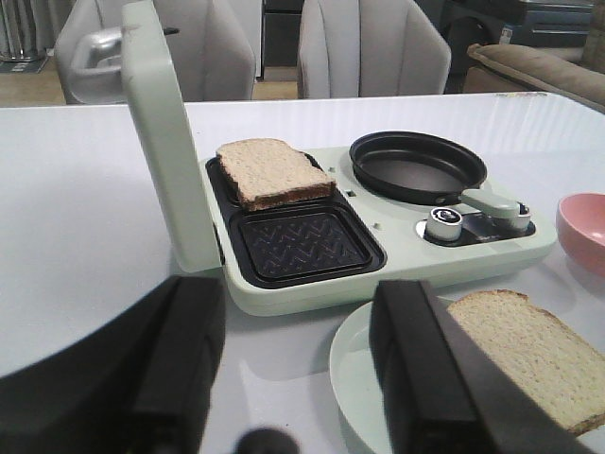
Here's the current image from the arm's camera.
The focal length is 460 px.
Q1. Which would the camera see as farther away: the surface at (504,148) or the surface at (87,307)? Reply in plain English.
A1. That's the surface at (504,148).

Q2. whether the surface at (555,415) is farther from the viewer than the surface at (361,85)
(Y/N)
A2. N

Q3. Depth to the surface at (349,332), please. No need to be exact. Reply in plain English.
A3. Its depth is about 397 mm.

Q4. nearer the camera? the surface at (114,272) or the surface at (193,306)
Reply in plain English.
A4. The surface at (193,306) is nearer.

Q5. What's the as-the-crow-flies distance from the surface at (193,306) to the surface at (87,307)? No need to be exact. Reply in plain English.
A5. Estimated: 378 mm.

